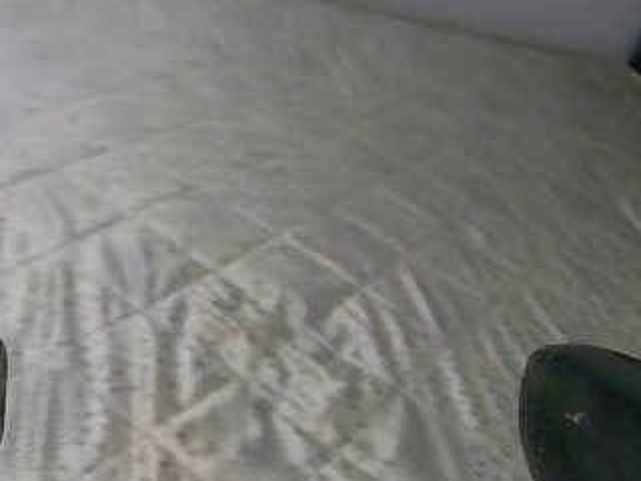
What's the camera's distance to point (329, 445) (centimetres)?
About 56.9 centimetres.
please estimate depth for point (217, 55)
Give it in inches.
About 41.9 inches.
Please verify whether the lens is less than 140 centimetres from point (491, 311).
Yep.
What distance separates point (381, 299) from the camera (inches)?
About 29.1 inches.
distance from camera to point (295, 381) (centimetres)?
About 61.4 centimetres.
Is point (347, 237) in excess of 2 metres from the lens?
Nope.
